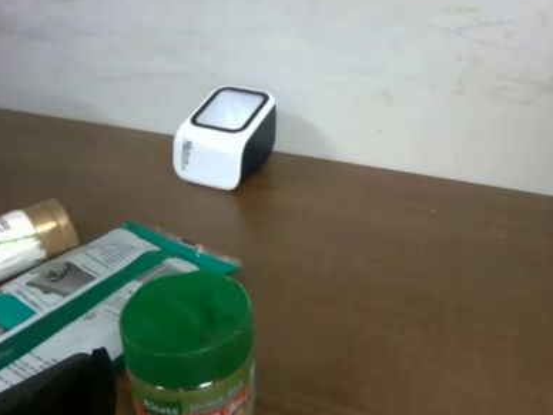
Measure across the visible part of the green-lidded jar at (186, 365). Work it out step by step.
Real size ≈ 6.1 cm
Endpoints: (128, 375), (252, 356)
Apparent size = √((252 − 128)² + (375 − 356)²) = 125 px
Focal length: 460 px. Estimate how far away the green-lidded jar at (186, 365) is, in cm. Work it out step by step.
Distance from the camera = focal length × real size ÷ apparent size = 460 × 6.1 ÷ 125 = 22.4 cm
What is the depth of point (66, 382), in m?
0.081
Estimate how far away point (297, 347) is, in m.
0.335
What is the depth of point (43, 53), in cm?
67.5
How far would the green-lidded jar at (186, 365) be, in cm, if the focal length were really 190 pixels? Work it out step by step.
Distance from the camera = focal length × real size ÷ apparent size = 190 × 6.1 ÷ 125 = 9.3 cm
